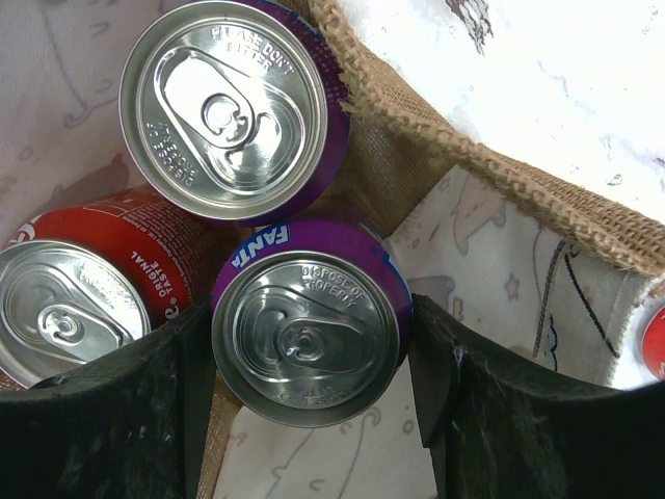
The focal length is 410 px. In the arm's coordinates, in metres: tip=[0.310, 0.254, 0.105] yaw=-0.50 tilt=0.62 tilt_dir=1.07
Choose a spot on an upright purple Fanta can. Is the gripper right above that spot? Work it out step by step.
Upright purple Fanta can: pixel (307, 333)
Where the gripper would land: (315, 301)
Offset right in the image ≈ -0.002 m
Offset up in the image ≈ 0.007 m (measured parallel to the ground, though from here the point appears below the landing spot)
Image right, in the arm's axes = (cos(yaw), sin(yaw)) = (cos(-0.50), sin(-0.50)) = (0.878, -0.479)
Image up, in the arm's axes = (-sin(yaw), cos(yaw)) = (0.479, 0.878)
Move = offset right × image right + offset up × image up = -0.002 × (0.878, -0.479) + 0.007 × (0.479, 0.878) = (0.002, 0.007) m
New position = tip + move = (0.310, 0.254) + (0.002, 0.007) = (0.312, 0.261) m
Distance to move = √(0.002² + 0.007²) = 0.007 m
Lined up (within 0.02 m)? 0.007 < 0.02, so yes
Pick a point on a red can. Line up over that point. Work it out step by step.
Red can: pixel (73, 301)
Where the gripper would land: (315, 301)
Offset right in the image ≈ -0.070 m
Offset up in the image ≈ 0.012 m
Image right, in the arm's axes = (cos(yaw), sin(yaw)) = (cos(-0.50), sin(-0.50)) = (0.878, -0.479)
Image up, in the arm's axes = (-sin(yaw), cos(yaw)) = (0.479, 0.878)
Move = offset right × image right + offset up × image up = -0.070 × (0.878, -0.479) + 0.012 × (0.479, 0.878) = (-0.056, 0.044) m
New position = tip + move = (0.310, 0.254) + (-0.056, 0.044) = (0.254, 0.298) m
Distance to move = √((-0.056)² + 0.044²) = 0.071 m
Lined up to begin with (within 0.02 m)? 0.071 ≥ 0.02, so no
